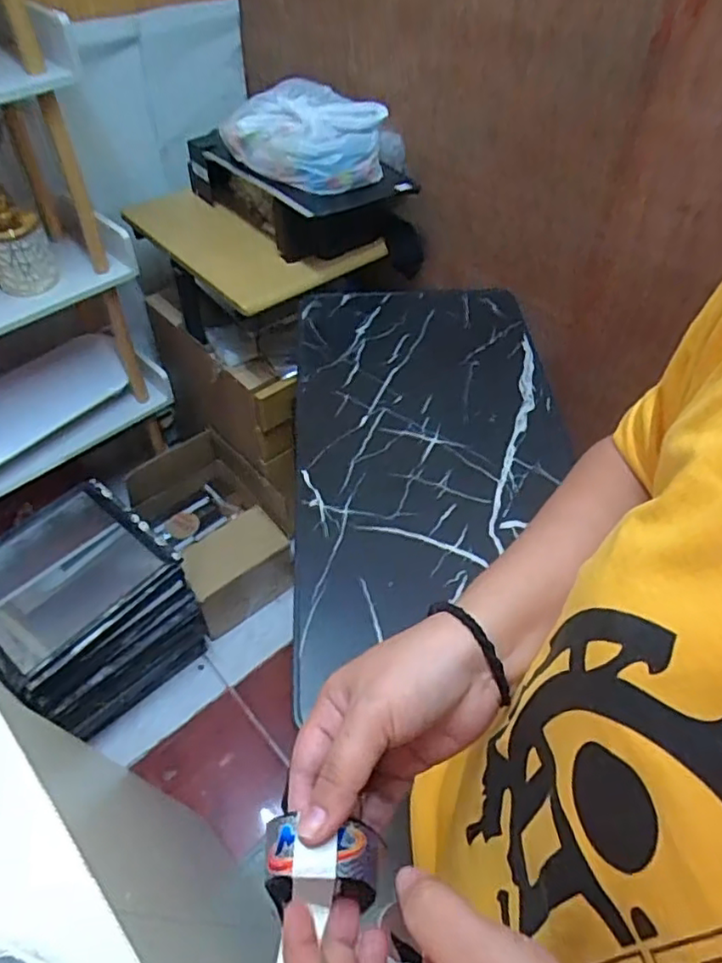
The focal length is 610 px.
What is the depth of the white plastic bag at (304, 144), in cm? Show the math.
Endpoints: (220, 126), (381, 179)
True size ~ 30.3 cm
Size in pixels = sqrt((381 - 220)**2 + (179 - 126)**2) = 169 px
Depth = focal length * true size / size in pixels = 610 * 30.3 / 169 = 109.4 cm
